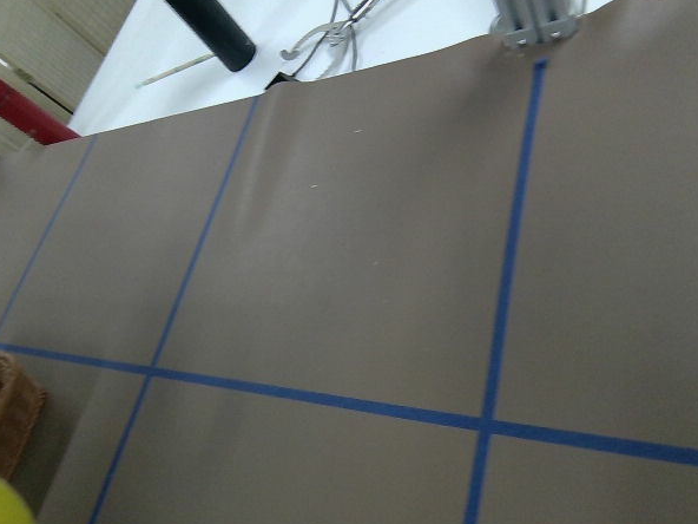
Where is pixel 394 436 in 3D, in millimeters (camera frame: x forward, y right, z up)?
(445, 37, -142)

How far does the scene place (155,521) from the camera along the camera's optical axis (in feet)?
1.752

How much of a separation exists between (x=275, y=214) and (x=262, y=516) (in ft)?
1.054

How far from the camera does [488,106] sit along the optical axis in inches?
21.34

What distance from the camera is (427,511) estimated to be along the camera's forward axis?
406 millimetres

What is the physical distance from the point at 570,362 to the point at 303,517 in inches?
9.81

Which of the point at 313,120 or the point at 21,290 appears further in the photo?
the point at 21,290

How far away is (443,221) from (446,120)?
120 mm

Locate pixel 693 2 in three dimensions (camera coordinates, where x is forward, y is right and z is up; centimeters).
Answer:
(47.3, 30.3, 22.8)

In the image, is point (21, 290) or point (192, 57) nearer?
point (21, 290)

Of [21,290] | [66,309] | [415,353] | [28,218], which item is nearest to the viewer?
[415,353]

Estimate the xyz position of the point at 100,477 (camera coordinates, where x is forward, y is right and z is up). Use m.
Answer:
(0.598, -0.272, -0.236)

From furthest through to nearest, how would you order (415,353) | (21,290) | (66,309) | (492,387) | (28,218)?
(28,218)
(21,290)
(66,309)
(415,353)
(492,387)

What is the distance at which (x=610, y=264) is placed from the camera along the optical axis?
0.415m

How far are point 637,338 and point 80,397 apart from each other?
0.621m

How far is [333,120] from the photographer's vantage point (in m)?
0.657

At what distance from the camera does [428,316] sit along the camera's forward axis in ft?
1.561

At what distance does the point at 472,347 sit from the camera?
1.454 feet

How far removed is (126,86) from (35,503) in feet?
3.136

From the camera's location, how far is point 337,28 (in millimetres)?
900

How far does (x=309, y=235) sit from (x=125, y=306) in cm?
28.9

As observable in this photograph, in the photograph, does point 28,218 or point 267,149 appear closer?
point 267,149

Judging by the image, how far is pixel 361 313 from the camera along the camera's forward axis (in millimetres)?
514
